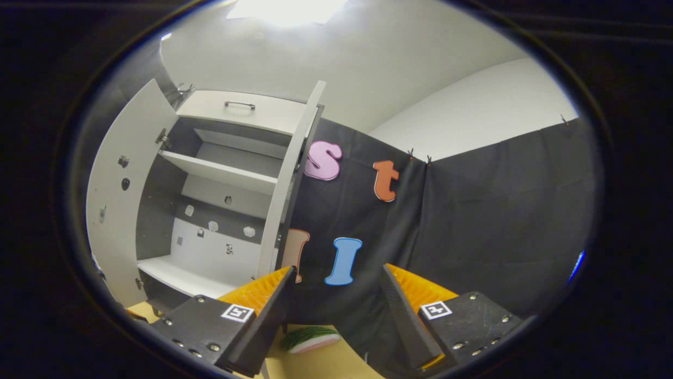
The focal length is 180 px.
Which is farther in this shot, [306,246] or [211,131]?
[306,246]

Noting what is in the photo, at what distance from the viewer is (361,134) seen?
1039 millimetres

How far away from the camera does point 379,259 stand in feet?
2.78

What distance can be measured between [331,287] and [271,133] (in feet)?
2.70

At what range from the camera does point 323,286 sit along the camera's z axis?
2.455ft

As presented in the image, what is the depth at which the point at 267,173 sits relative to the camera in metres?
0.71

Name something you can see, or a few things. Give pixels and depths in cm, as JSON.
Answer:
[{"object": "cabinet", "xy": [220, 185], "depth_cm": 66.7}, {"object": "handle", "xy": [239, 105], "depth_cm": 45.5}]

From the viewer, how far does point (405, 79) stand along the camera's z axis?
122.3 cm

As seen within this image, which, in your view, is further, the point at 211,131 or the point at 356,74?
the point at 356,74

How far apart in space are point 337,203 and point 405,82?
143.8 centimetres

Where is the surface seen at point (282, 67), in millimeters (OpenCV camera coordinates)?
(-525, -1357, 1241)

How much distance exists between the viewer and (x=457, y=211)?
75.9 cm

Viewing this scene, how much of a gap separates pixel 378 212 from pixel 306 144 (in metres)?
0.60

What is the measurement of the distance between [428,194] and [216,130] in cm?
117.2

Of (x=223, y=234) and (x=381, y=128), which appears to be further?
(x=381, y=128)

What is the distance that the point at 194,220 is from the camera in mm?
595

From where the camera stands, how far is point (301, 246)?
770 millimetres

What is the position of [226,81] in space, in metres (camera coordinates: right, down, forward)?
(-1.321, -1.492, 1.402)
